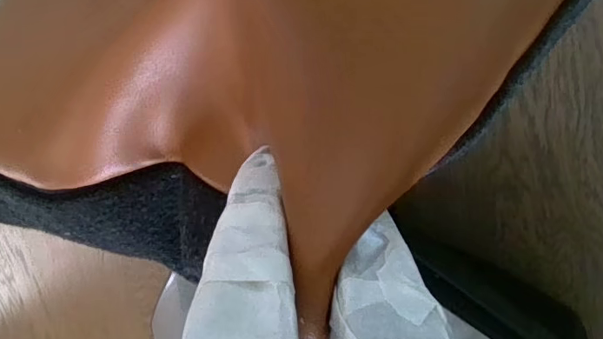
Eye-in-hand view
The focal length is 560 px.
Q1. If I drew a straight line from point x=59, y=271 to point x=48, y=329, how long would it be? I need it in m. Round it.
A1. 0.17

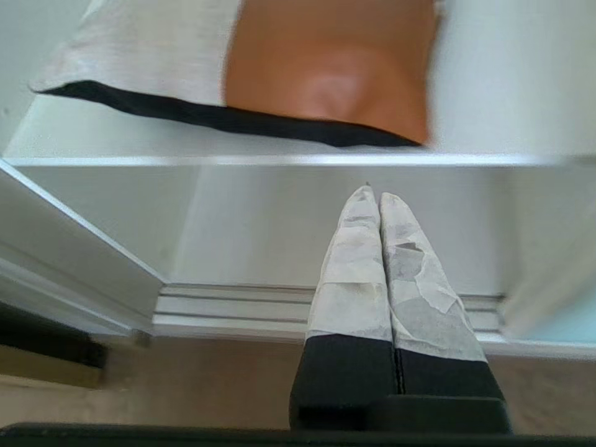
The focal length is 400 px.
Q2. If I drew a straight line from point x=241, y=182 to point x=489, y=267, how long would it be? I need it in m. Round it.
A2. 0.61

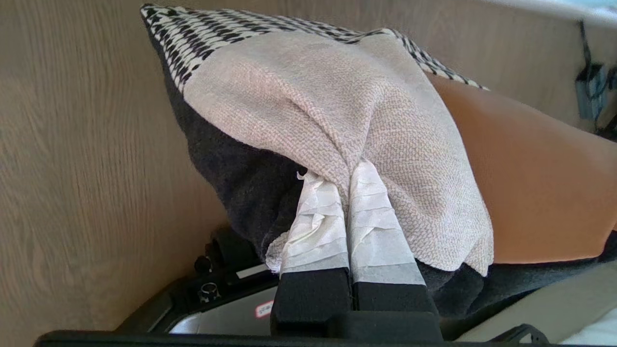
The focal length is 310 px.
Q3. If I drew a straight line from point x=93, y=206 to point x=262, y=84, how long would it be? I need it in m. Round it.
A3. 0.52

